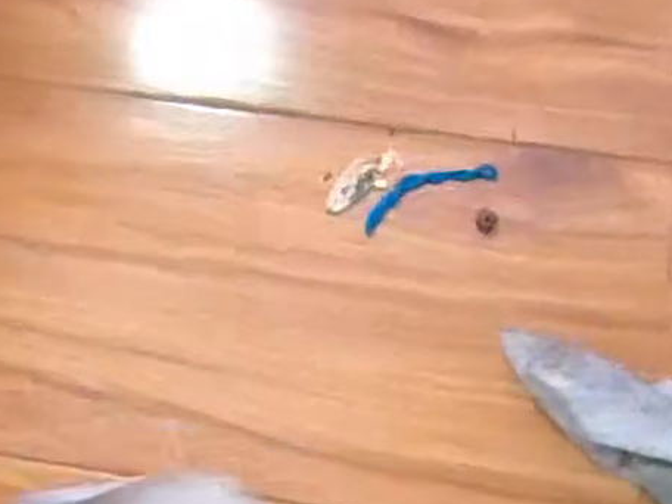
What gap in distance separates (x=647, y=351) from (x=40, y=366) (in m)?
0.24

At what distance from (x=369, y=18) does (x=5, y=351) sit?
0.663ft

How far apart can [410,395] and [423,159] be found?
91 mm

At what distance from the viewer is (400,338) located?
1.284 feet

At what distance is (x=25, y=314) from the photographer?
0.42 meters

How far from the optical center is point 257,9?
0.42 meters

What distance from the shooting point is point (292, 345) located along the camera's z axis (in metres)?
0.40

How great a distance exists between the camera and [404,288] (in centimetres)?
39.4

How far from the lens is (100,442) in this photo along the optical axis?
0.41m

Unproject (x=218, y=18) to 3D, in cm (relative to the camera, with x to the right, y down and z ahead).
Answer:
(-4.9, -9.6, 42.2)

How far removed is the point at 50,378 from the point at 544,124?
8.74 inches

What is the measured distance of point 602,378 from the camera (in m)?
0.36

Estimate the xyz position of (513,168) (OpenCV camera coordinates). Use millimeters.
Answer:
(68, -32, 398)

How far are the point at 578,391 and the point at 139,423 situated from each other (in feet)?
0.56

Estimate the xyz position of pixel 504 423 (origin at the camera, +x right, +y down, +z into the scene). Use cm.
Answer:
(6.2, 6.4, 38.1)

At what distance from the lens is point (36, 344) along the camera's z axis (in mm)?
418

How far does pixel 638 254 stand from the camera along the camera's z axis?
1.282 ft

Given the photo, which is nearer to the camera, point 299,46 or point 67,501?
point 67,501

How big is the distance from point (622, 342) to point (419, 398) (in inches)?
3.10
